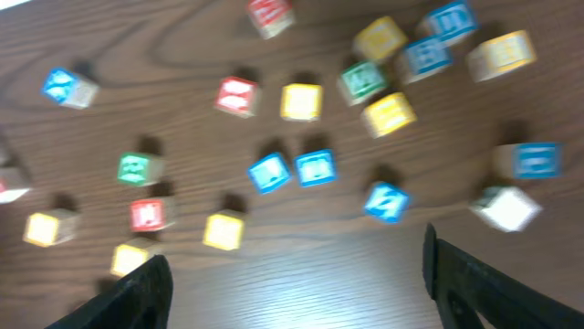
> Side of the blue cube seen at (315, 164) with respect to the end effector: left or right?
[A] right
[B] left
[A]
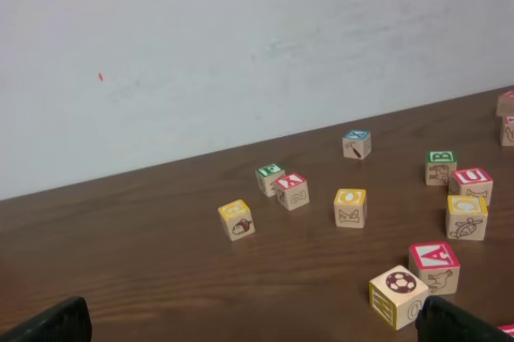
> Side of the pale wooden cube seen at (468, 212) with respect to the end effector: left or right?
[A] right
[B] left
[A]
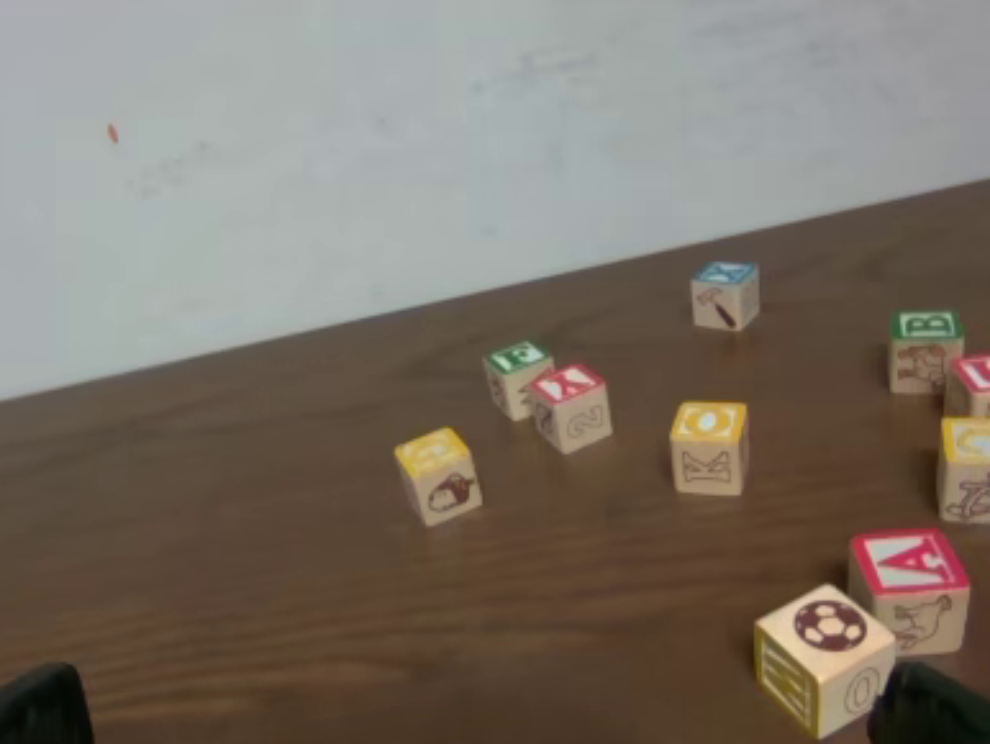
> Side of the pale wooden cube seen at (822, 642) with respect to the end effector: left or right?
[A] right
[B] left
[A]
